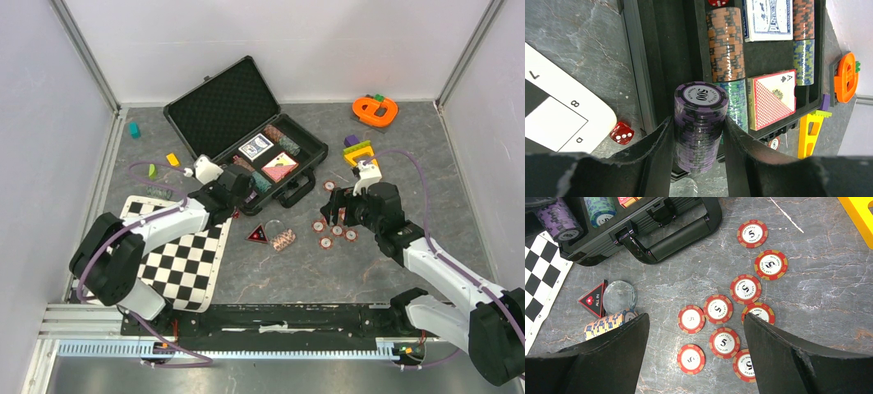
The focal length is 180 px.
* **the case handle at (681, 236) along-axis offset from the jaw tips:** 137 mm
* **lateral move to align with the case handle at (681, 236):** 22 mm to the left
